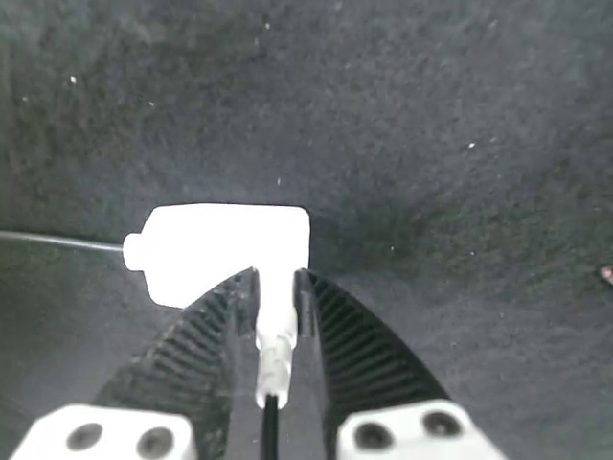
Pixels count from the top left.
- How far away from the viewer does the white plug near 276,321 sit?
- It's 12.2 centimetres away.
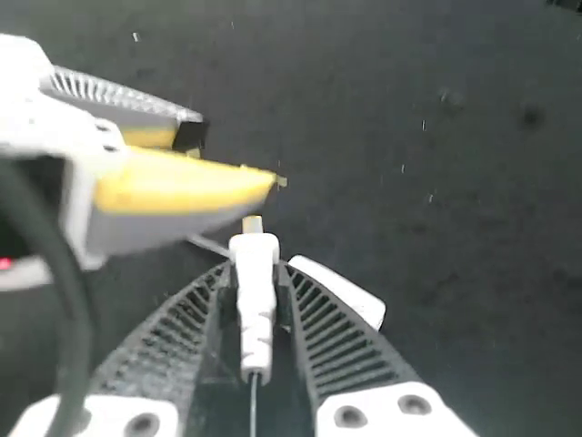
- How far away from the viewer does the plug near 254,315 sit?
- It's 11.4 centimetres away.
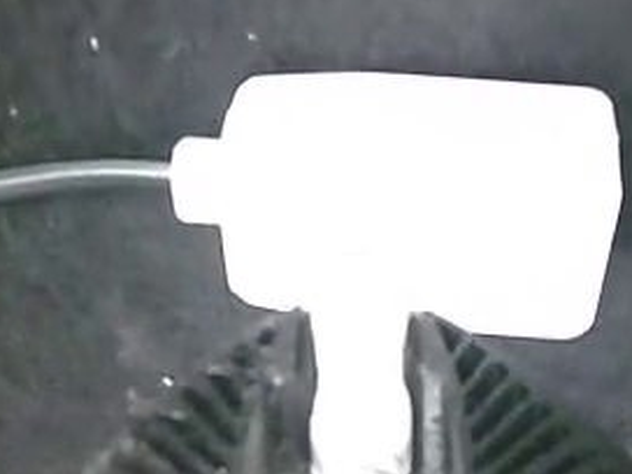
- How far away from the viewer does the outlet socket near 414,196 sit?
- It's 12.6 centimetres away.
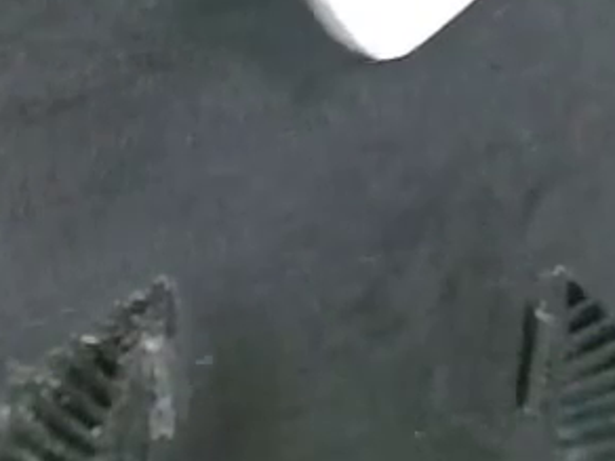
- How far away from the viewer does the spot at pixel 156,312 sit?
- It's 12.2 centimetres away.
